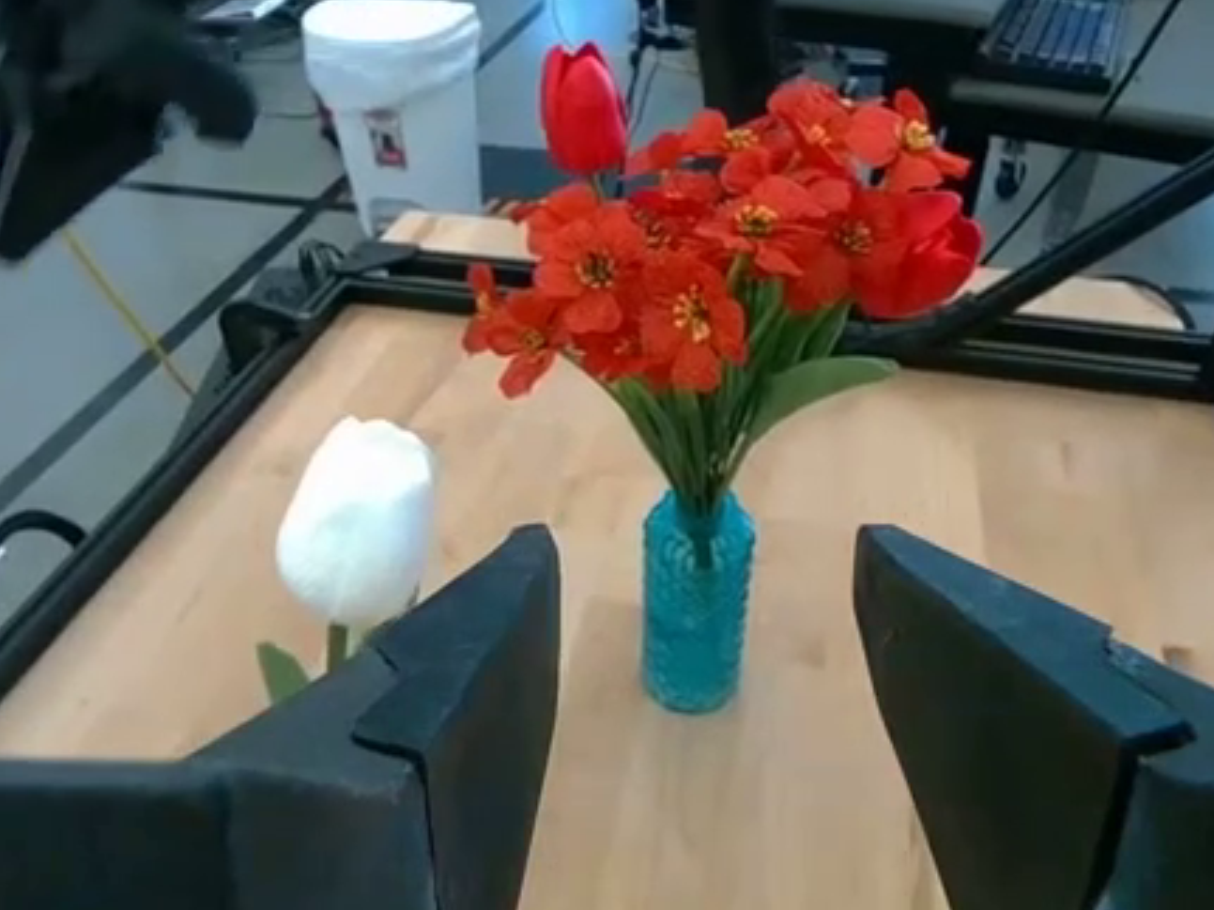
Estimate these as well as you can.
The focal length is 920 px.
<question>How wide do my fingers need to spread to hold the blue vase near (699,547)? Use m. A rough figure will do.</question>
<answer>0.05 m.</answer>
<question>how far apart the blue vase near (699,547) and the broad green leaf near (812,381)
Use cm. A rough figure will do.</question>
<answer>13 cm.</answer>
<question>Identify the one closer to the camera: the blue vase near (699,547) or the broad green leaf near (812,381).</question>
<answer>The broad green leaf.</answer>
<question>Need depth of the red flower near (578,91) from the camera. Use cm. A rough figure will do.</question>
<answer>33 cm.</answer>
